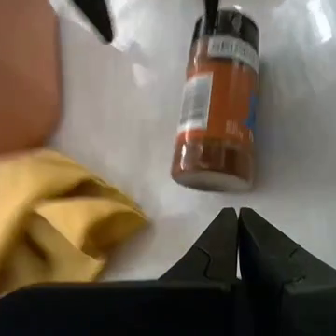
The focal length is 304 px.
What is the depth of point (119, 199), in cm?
21.7
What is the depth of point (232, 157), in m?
0.153
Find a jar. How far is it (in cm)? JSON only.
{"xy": [217, 105], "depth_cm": 15.9}
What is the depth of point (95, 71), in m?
0.313
